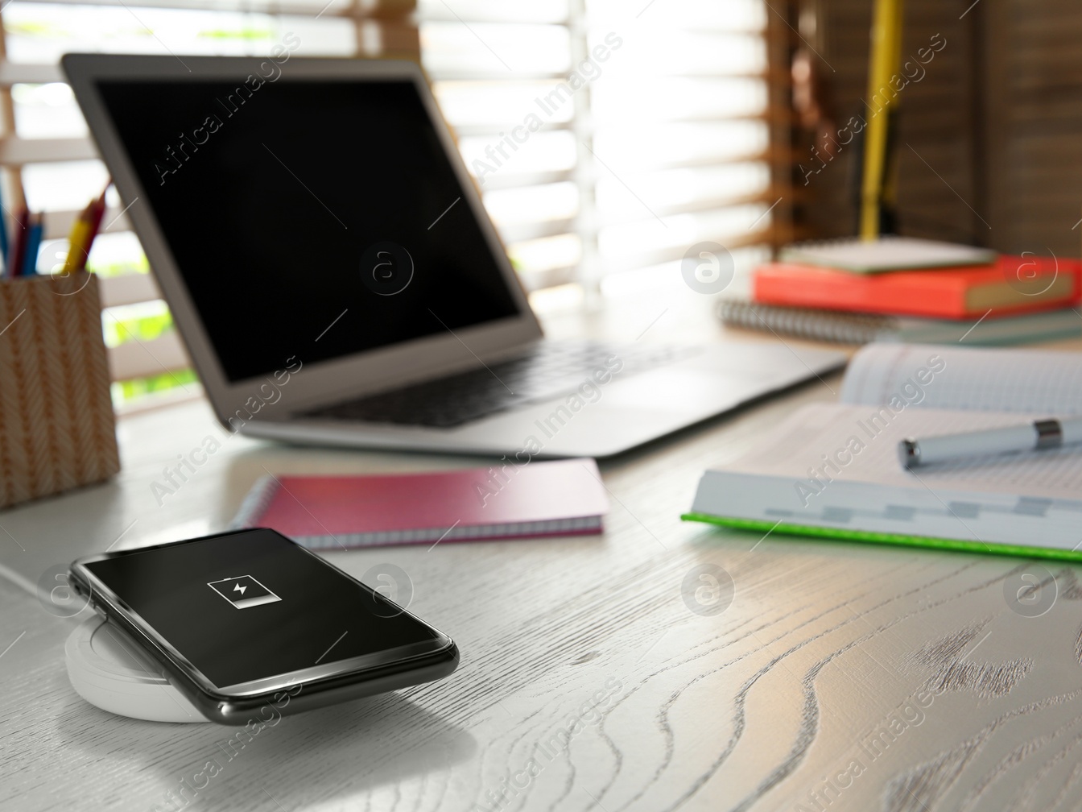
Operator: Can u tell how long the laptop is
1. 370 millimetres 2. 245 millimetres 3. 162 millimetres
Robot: 1. 370 millimetres
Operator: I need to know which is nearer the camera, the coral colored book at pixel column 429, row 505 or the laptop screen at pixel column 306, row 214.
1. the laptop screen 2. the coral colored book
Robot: 2. the coral colored book
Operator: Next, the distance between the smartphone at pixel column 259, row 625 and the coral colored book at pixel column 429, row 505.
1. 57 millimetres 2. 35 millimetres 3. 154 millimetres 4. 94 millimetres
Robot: 3. 154 millimetres
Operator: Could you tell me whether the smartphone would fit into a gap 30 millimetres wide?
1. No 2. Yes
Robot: 1. No
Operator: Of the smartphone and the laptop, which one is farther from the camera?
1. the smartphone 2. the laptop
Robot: 2. the laptop
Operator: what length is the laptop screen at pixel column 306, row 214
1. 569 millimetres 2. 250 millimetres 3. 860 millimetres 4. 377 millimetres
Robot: 2. 250 millimetres
